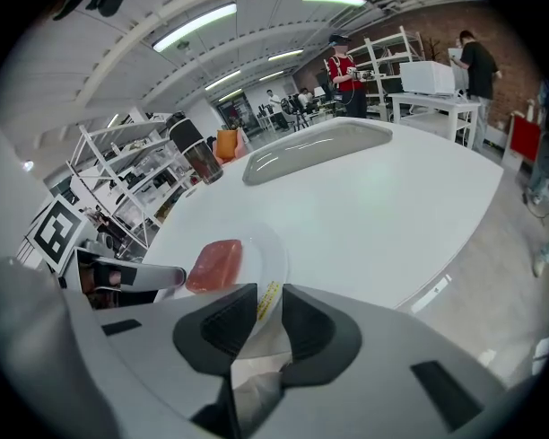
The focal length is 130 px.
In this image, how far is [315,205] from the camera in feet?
0.58

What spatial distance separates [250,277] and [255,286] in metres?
0.03

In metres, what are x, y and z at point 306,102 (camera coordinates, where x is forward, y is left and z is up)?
(3.858, -1.154, 4.123)

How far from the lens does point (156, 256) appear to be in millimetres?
257

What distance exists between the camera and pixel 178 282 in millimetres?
136

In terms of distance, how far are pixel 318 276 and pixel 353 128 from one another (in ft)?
1.38

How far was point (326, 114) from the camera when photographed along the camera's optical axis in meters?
2.81

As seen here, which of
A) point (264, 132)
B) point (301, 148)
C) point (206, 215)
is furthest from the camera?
point (264, 132)

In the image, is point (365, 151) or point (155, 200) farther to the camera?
point (155, 200)

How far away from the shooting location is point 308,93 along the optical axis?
3760 mm

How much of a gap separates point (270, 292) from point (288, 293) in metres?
0.03

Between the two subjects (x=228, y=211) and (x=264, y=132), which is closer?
(x=228, y=211)

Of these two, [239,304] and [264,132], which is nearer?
[239,304]

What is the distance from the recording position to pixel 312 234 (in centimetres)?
14.7

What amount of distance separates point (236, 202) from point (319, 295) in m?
0.23

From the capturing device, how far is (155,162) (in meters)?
1.63

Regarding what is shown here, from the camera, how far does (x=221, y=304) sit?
69mm

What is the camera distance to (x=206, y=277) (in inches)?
5.02

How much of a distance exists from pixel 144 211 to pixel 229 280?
180.5cm

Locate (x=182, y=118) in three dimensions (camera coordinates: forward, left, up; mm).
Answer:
(303, 277, 307)

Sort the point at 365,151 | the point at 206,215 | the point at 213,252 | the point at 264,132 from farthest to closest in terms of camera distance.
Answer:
1. the point at 264,132
2. the point at 206,215
3. the point at 365,151
4. the point at 213,252

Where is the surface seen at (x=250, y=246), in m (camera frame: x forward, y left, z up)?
(0.151, 0.027, -0.031)

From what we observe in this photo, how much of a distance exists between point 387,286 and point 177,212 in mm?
534
